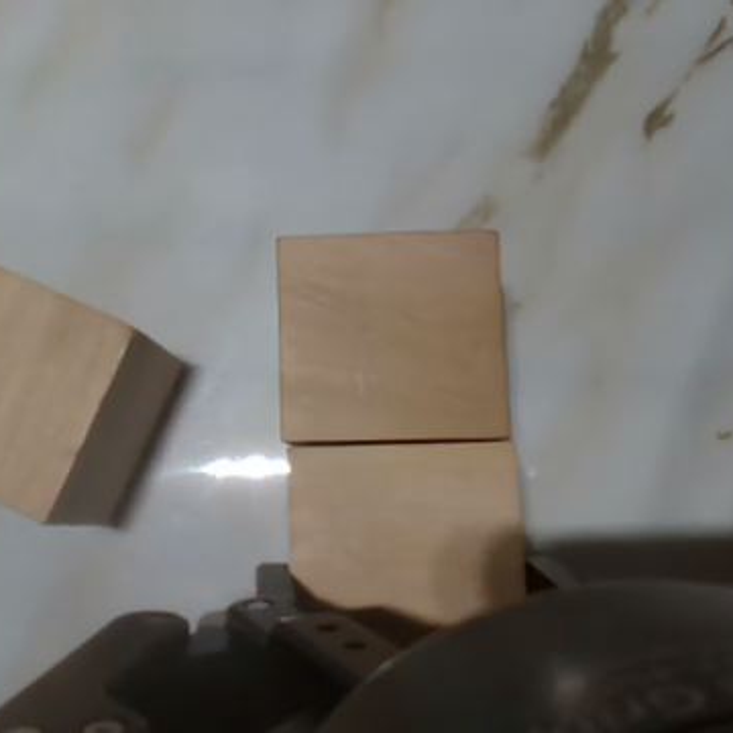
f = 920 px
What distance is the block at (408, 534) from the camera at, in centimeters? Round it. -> 20
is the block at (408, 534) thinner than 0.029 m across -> No
